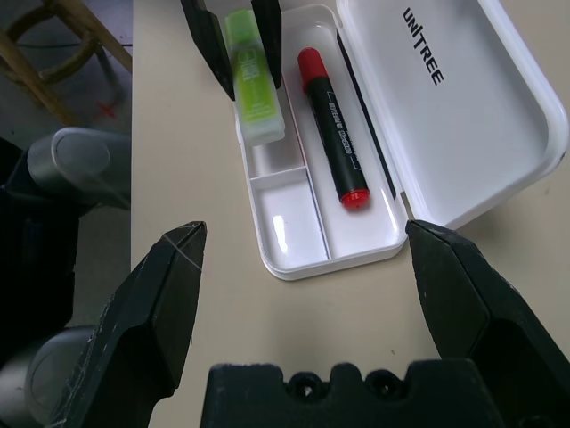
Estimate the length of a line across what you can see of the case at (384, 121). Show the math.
Actual size: about 16.7 cm
Opposite edges: (242, 149), (551, 89)
Size in the image = sqrt((551 - 242)^2 + (149 - 89)^2) = 315 px
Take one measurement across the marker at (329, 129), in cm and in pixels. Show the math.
Actual size: about 1.6 cm
Opposite edges: (320, 133), (344, 124)
Size in the image = sqrt((344 - 320)^2 + (133 - 124)^2) = 26 px
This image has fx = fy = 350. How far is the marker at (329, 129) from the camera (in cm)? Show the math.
Distance from the camera = focal length * actual size / size in the image = 350 * 1.6 / 26 = 21.5 cm
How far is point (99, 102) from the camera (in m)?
1.249
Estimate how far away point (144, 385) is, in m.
0.081
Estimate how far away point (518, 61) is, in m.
0.130
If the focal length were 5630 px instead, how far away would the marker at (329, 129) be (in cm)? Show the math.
Distance from the camera = focal length * actual size / size in the image = 5630 * 1.6 / 26 = 346.5 cm
